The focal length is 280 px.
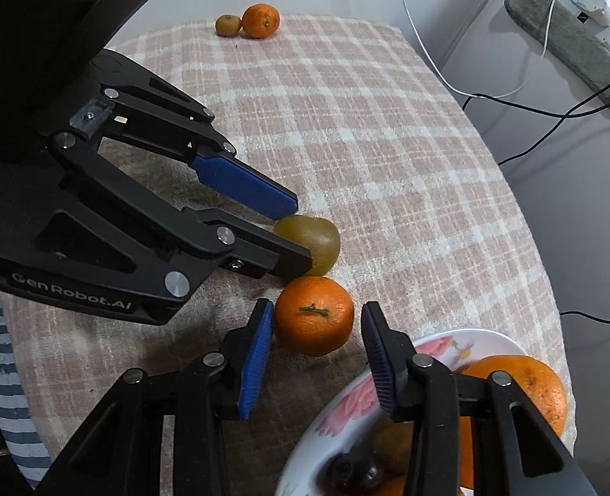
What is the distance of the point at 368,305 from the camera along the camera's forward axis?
11.1 cm

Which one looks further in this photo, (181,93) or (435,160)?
(435,160)

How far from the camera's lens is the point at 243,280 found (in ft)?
0.460

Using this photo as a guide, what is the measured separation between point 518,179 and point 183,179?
44.3 centimetres

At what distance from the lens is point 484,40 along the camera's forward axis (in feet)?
0.898

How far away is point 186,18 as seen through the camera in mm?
212

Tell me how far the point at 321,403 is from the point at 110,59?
0.200 m

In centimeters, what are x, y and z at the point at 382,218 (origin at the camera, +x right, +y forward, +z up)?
(4.9, 16.9, 1.8)

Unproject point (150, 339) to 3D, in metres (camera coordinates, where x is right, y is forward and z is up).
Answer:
(-0.079, 0.120, -0.047)

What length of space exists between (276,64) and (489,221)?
22.8cm

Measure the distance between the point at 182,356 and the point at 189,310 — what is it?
0.079 ft

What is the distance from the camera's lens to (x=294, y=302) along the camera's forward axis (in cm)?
11.5

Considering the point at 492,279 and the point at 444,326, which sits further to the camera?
the point at 492,279

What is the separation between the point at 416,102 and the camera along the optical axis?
0.220 m

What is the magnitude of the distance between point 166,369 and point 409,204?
178 millimetres

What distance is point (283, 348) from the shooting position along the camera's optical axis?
0.133 meters

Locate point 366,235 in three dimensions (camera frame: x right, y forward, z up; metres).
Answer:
(0.037, 0.163, 0.008)

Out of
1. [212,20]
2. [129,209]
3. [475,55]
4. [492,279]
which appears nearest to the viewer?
[129,209]

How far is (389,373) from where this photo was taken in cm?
7.6

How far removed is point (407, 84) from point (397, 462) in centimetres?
30.4

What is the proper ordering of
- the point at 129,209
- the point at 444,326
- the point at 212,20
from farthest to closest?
the point at 212,20 > the point at 444,326 > the point at 129,209

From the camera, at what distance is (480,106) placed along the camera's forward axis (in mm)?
345

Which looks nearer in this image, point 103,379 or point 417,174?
point 103,379
